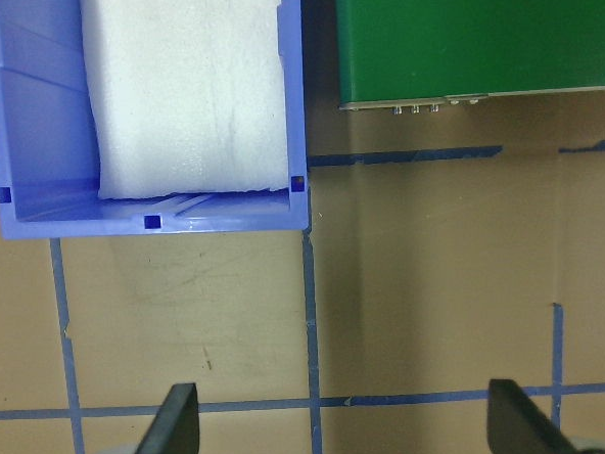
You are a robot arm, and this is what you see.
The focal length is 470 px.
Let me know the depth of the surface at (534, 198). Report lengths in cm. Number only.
44.5

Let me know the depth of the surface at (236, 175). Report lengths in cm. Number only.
40.8

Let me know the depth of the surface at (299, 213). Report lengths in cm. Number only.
30.6

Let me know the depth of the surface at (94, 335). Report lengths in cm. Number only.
46.6

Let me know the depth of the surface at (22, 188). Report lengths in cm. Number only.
31.8

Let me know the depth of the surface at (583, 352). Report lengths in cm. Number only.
46.8

